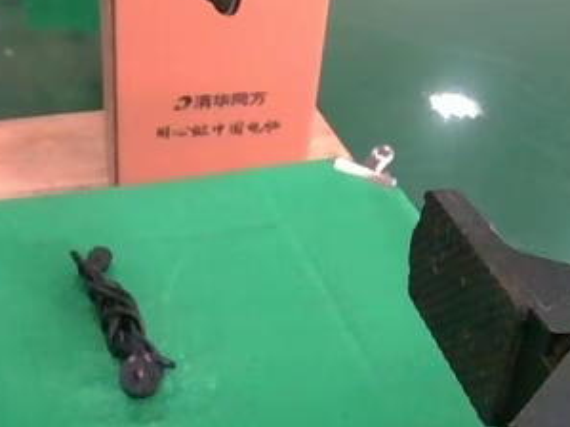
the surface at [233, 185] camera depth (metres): 1.0
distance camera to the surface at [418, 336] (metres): 0.8
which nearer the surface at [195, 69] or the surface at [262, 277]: surface at [262, 277]
